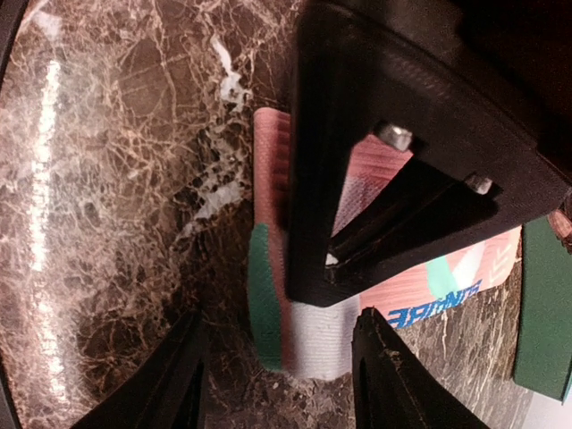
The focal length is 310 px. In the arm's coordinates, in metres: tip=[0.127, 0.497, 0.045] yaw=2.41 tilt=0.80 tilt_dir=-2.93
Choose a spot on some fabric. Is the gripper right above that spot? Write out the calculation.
Fabric: at (313, 349)
Going straight down, the gripper lands at: (249, 306)
Gap right in the picture ≈ 0.016 m
Gap up in the picture ≈ -0.013 m
Picture right, in the arm's axes = (cos(yaw), sin(yaw)) = (cos(2.41), sin(2.41)) = (-0.744, 0.668)
Picture up, in the arm's axes = (-sin(yaw), cos(yaw)) = (-0.668, -0.744)
Move = gap right × picture right + gap up × picture up = 0.016 × (-0.744, 0.668) + (-0.013) × (-0.668, -0.744) = (-0.003, 0.020) m
Target = tip + move = (0.127, 0.497) + (-0.003, 0.020) = (0.124, 0.517) m
Distance to move = √((-0.003)² + 0.020²) = 0.02022 m
Lined up (within 0.02 m)? 0.02022 ≥ 0.02, so no
